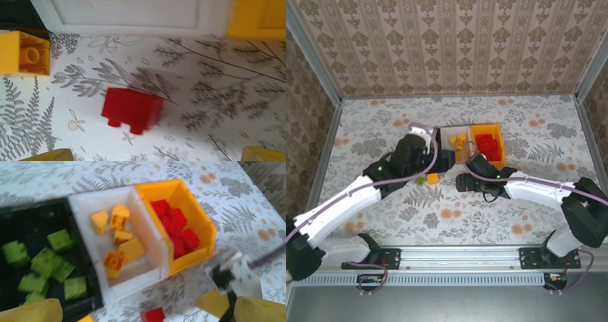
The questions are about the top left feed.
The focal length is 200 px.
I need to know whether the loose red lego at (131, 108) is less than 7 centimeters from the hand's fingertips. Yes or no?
Yes.
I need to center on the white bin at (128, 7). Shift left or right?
Left.
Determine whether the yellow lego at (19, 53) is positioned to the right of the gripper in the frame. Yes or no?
No.
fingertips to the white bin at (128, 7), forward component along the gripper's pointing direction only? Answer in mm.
57 millimeters.
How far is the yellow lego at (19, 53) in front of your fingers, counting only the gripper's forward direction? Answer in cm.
7.5 centimeters.
